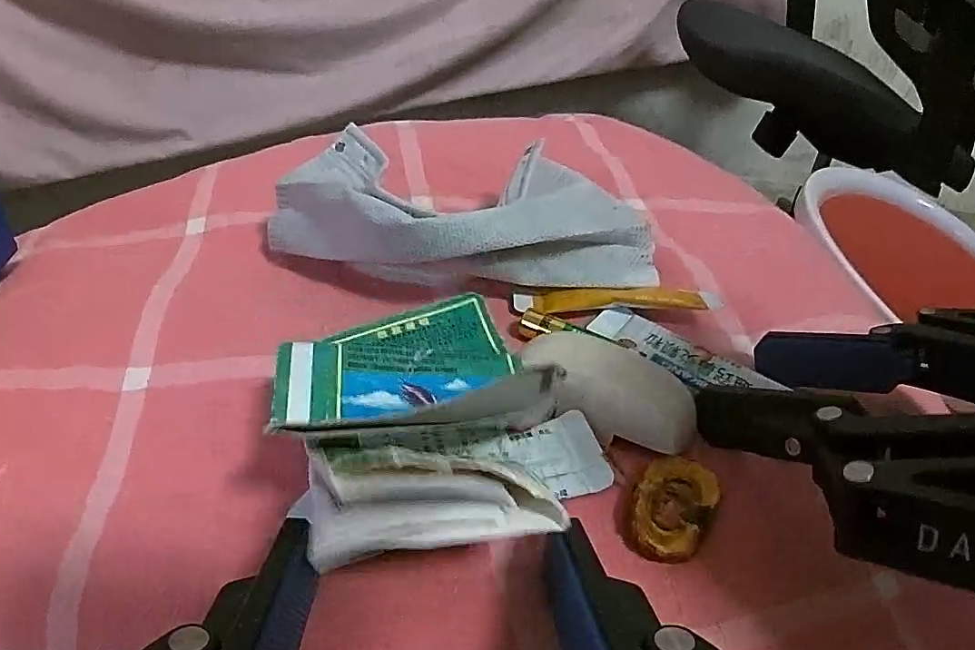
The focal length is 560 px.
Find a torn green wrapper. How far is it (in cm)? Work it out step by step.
Location: (405, 370)
Endpoints: (272, 399), (500, 336)
Size in the image = √((500 - 272)² + (399 - 336)²) = 237 px
Actual size ≈ 6.1 cm
Distance = focal length × actual size / size in the image = 560 × 6.1 / 237 = 14.4 cm
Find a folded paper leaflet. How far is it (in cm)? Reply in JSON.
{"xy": [431, 506], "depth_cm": 11.2}
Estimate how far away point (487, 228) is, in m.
0.18
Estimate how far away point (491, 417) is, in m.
0.13
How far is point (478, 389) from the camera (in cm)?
12.4
